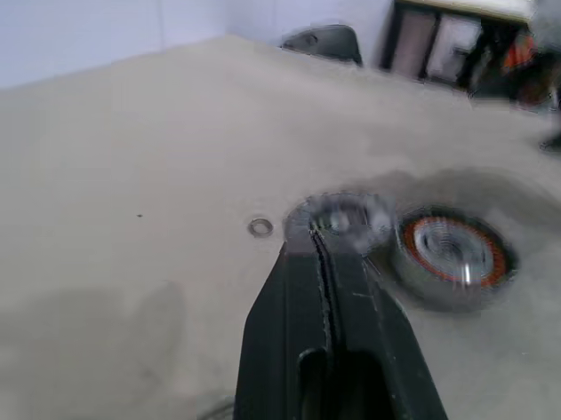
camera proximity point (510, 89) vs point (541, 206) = point (510, 89)
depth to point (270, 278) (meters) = 0.075
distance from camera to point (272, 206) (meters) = 0.328
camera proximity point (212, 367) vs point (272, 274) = point (272, 274)
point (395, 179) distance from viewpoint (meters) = 0.374
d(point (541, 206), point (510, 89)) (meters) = 0.140
